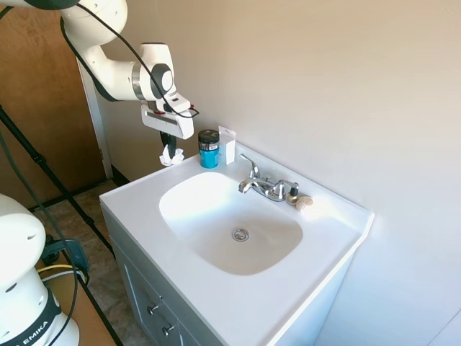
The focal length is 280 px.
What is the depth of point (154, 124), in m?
0.89
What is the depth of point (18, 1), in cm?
32.5
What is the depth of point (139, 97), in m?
0.71
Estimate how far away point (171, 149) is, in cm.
90.6
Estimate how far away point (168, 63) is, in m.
0.76
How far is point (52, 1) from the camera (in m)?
0.32
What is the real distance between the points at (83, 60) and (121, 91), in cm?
10.8
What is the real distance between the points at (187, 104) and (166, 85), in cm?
10.0
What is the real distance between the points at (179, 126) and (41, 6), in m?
0.49
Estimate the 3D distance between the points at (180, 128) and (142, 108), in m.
0.17
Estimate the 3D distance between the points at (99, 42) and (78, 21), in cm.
5.8
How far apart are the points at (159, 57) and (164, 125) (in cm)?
20.1
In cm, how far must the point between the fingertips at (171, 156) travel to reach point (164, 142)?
5.4
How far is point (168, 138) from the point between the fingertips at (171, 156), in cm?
7.2
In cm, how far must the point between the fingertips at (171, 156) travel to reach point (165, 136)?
7.5
